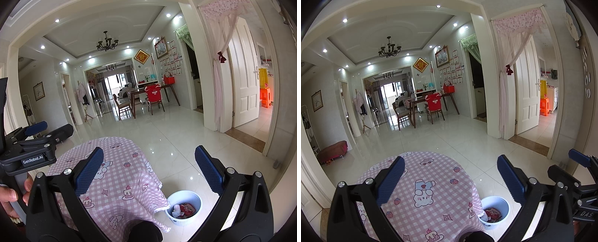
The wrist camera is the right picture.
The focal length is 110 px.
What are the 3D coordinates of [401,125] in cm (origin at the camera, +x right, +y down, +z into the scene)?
(-154.9, 1.5, 340.6)

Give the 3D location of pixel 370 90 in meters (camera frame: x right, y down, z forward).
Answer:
(-3.652, -1.568, 4.134)

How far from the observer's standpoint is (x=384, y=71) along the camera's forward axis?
353.0cm

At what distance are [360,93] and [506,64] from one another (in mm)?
4558

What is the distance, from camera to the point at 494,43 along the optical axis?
4.263 feet

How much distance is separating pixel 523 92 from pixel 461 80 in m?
1.703

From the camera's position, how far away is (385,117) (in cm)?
456.6

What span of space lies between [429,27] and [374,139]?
336.9 cm

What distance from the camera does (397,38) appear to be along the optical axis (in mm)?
2252

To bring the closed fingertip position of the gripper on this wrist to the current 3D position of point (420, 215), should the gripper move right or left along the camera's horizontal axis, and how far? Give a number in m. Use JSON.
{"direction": "left", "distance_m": 0.089}

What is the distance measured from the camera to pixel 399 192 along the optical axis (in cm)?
34.9

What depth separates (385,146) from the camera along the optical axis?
2.215m

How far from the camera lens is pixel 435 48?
3.514 meters

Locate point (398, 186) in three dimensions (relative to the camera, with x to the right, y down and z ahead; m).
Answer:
(-0.208, 0.246, 0.378)

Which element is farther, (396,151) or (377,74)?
(377,74)

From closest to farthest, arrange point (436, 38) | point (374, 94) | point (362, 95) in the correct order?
point (436, 38) < point (362, 95) < point (374, 94)

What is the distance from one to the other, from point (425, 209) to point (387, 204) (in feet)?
0.471

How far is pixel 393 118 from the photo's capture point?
4.477 metres

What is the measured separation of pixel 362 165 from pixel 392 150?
0.714 m

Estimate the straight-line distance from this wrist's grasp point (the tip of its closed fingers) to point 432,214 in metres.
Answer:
0.276

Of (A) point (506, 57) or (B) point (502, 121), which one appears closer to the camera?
(A) point (506, 57)

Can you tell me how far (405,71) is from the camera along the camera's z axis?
468.2 cm

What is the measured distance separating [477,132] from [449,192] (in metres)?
1.942

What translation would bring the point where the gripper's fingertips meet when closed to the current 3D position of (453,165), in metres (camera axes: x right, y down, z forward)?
(0.016, 0.140, 0.349)

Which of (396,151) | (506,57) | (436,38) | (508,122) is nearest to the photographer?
(506,57)

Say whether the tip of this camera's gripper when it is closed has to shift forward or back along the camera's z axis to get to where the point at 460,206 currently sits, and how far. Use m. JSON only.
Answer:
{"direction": "forward", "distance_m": 0.156}
